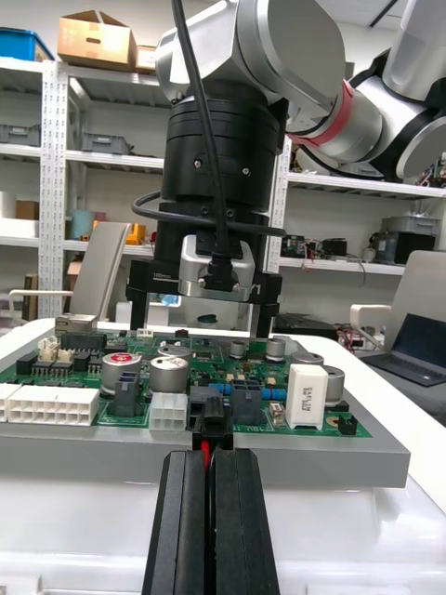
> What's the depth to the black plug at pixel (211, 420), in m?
Approx. 0.123 m
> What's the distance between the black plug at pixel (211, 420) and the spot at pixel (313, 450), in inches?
Approx. 1.9 in
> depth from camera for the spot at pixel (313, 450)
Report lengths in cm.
Approx. 14.3 cm
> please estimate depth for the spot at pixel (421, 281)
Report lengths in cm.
Approx. 171.8 cm
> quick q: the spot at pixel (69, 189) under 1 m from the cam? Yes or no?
No
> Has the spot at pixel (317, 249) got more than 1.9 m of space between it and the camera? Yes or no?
Yes
